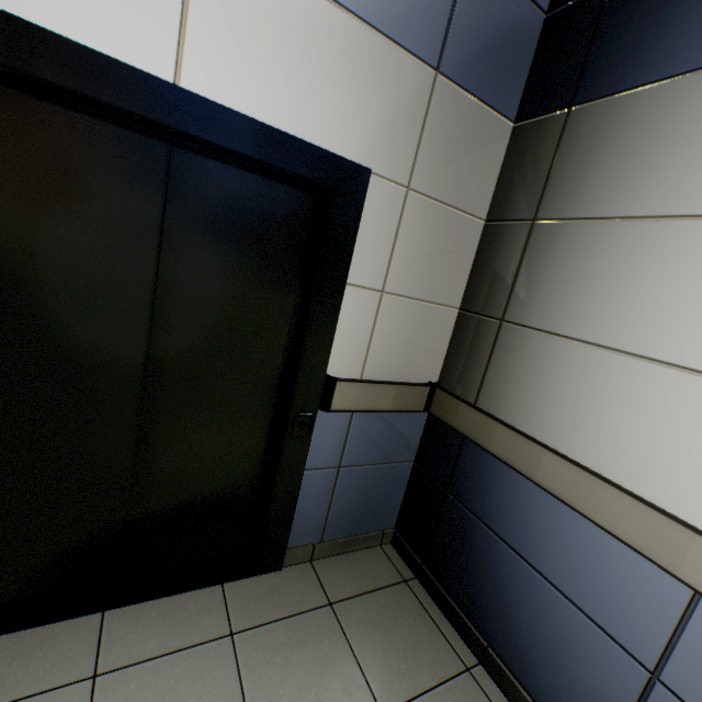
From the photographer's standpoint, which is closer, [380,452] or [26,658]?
[26,658]

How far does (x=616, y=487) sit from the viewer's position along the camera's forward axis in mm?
1268

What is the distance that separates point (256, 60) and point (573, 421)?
184 cm

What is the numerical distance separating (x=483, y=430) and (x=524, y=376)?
0.34 m

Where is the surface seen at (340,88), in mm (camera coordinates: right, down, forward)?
(-42, -1052, 1405)

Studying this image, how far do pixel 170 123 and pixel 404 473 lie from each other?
2107mm

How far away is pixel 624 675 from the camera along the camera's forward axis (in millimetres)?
1240

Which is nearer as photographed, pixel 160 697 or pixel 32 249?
pixel 32 249

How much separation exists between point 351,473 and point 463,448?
650mm

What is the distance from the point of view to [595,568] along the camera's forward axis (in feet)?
4.42

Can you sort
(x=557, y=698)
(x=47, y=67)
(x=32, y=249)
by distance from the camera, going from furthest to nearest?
(x=557, y=698), (x=32, y=249), (x=47, y=67)

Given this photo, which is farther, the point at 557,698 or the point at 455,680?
the point at 455,680

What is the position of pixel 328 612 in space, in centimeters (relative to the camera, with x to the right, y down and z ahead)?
(-11, 133, 178)

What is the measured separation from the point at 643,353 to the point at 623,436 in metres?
0.31

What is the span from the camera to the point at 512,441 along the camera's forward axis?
5.35 ft

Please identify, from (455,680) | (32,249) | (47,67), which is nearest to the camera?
(47,67)

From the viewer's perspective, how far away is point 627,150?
138cm

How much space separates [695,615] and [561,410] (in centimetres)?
73

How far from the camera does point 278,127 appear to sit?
4.41 feet

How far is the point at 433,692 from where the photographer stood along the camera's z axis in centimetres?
153

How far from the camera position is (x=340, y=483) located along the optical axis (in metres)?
2.02

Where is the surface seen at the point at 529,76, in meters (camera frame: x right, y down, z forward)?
(0.91, -1.41, 1.80)

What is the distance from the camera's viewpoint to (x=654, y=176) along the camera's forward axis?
1.30 meters
